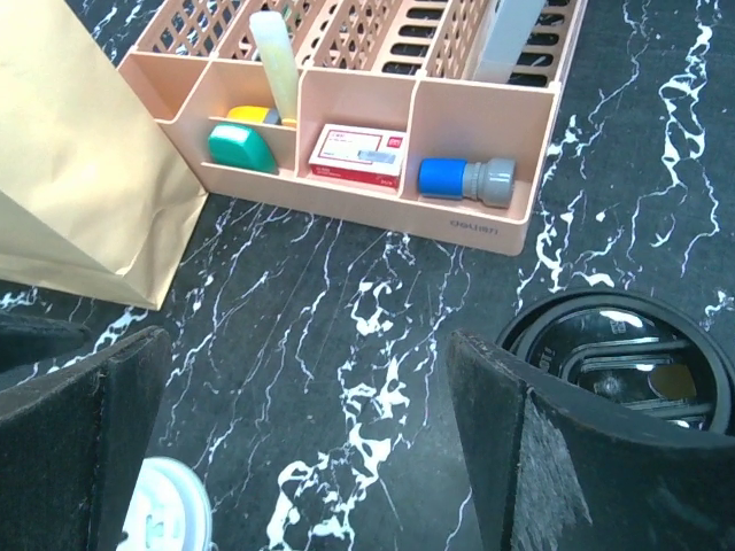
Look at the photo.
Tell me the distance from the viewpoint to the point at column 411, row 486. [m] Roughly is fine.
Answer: 0.29
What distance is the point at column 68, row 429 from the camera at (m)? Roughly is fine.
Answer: 0.09
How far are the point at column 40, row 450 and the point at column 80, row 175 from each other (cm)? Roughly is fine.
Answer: 25
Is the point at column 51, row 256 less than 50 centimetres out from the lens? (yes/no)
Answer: yes
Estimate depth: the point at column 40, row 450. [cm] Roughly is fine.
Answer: 8
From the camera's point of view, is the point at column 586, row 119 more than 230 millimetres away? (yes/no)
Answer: yes
